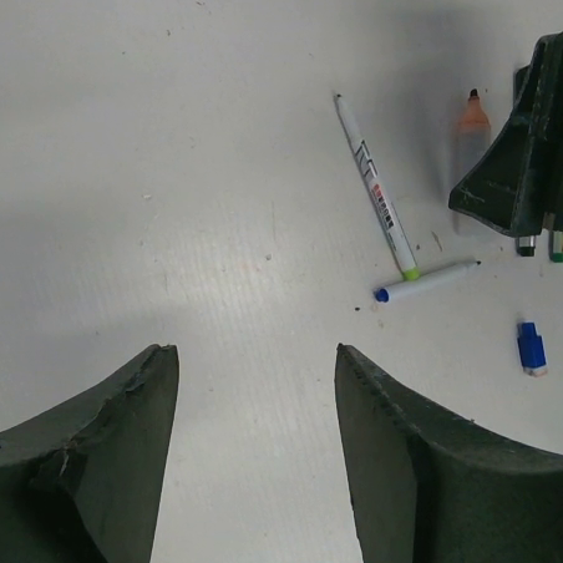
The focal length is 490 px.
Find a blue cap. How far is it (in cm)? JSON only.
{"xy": [532, 350], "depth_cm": 35.9}
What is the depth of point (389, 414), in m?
0.091
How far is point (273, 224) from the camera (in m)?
0.307
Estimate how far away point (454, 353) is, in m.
0.351
